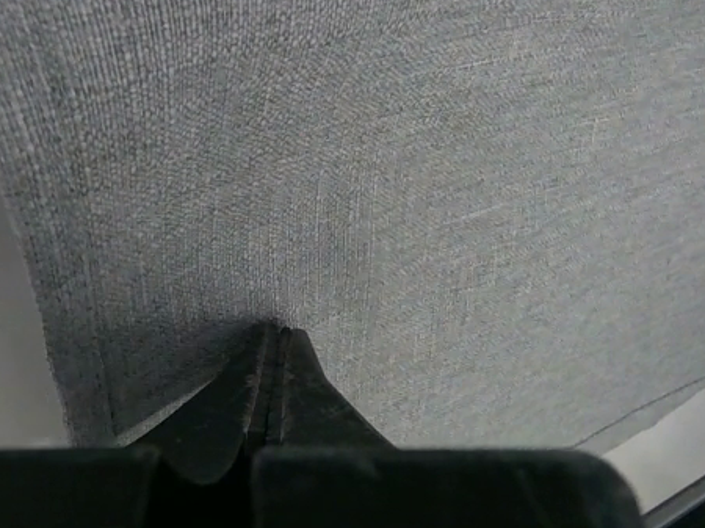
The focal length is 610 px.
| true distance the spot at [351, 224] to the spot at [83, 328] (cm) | 6.4 |
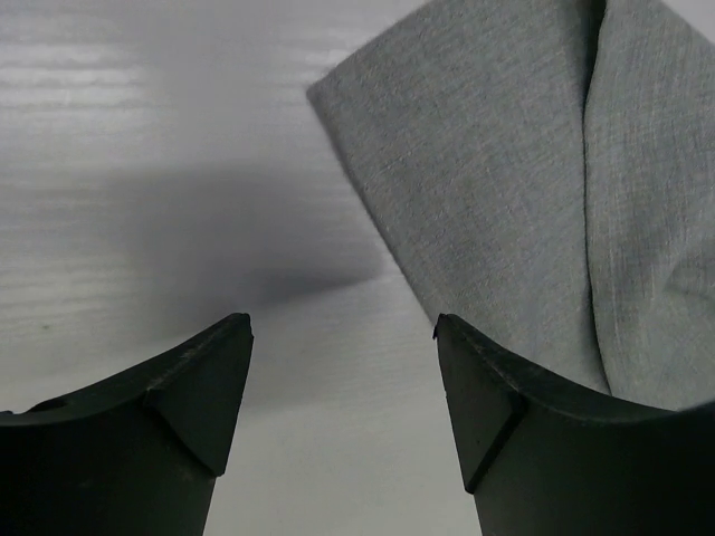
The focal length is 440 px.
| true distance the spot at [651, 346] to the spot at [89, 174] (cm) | 26.7 |
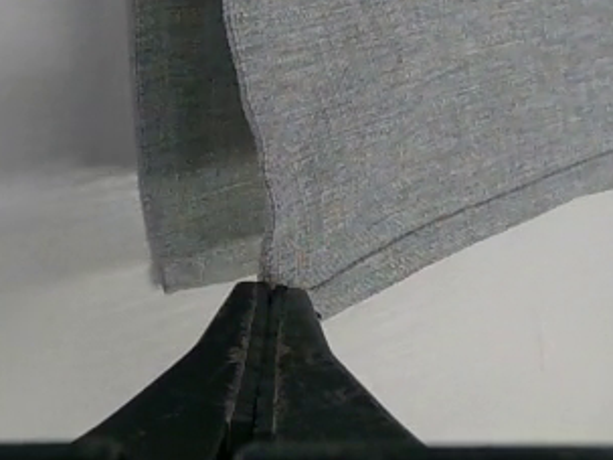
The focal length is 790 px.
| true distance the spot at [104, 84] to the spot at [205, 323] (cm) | 7.2 |
